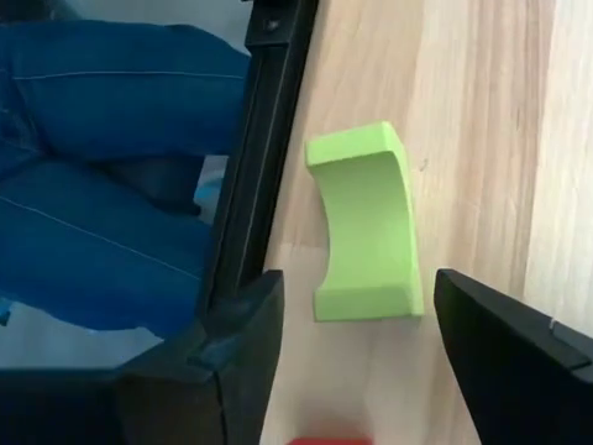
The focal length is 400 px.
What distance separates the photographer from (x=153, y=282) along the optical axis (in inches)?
19.67

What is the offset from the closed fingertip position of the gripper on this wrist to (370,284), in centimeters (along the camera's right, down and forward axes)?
(0.5, 0.0, 1.3)

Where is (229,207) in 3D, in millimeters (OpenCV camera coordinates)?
(-28, -6, 169)

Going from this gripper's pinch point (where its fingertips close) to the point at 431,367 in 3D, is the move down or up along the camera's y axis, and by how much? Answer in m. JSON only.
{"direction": "down", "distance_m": 0.029}

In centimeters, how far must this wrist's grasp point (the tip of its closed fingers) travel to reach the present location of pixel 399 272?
2.0

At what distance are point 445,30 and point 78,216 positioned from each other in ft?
1.58

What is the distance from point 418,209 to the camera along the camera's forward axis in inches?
5.57

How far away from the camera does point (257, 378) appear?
0.258 ft

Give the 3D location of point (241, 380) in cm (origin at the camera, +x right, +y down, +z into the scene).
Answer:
(-0.9, 2.7, 6.9)

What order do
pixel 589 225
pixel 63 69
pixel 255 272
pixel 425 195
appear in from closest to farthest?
1. pixel 589 225
2. pixel 425 195
3. pixel 255 272
4. pixel 63 69

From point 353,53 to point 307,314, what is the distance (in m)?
0.11

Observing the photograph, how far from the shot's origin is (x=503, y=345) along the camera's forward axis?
0.07m

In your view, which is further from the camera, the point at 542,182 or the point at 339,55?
the point at 339,55

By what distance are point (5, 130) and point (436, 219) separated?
21.19 inches

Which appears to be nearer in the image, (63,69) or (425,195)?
(425,195)

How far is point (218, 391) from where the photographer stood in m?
0.06

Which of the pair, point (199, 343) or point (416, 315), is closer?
point (199, 343)

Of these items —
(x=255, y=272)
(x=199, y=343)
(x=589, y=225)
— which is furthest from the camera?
(x=255, y=272)

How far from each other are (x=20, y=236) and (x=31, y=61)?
206mm

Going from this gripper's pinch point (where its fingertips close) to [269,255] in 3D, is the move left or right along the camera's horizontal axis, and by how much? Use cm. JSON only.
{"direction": "left", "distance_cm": 2.8}

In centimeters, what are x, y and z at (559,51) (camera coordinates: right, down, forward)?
(8.9, -5.8, 13.0)

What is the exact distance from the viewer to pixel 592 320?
0.370 feet

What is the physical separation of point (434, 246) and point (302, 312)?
0.181 ft

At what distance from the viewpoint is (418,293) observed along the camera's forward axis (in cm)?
12.7

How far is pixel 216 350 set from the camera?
0.07m

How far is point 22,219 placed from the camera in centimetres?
49.0

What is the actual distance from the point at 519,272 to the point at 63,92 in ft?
1.75
